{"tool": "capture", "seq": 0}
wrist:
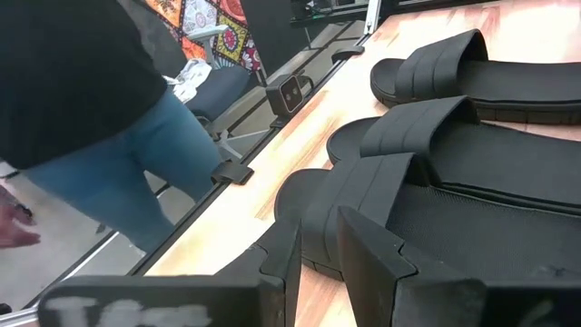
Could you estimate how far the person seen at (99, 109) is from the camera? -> Depth: 52.5 cm.
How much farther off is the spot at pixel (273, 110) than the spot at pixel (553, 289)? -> Depth difference is 39.5 cm.
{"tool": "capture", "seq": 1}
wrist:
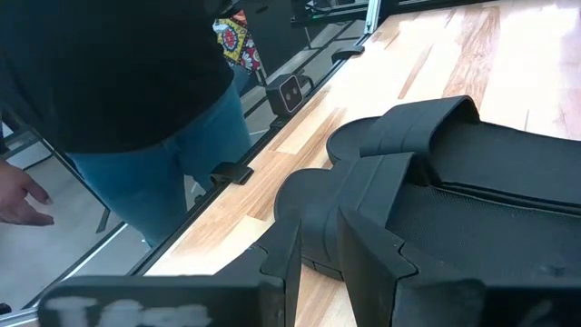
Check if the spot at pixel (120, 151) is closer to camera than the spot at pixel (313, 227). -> Nope
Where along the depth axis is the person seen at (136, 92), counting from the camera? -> 40.4 cm from the camera.
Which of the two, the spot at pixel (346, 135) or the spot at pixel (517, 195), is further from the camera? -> I'd go with the spot at pixel (346, 135).
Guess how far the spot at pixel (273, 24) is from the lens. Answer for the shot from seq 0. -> The spot at pixel (273, 24) sits about 288.2 cm away.
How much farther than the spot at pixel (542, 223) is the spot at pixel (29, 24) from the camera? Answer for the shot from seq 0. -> It's 23.8 cm farther away.
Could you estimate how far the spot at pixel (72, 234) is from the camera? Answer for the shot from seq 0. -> About 176.8 cm from the camera.
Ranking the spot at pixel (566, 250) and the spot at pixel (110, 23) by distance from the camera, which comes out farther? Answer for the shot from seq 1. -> The spot at pixel (110, 23) is more distant.
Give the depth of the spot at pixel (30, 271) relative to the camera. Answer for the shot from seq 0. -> I'd estimate 161.6 cm.
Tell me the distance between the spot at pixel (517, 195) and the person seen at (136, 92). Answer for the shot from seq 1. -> The distance is about 44.0 cm.
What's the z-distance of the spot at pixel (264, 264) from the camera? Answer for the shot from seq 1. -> I'd say 6.3 cm.
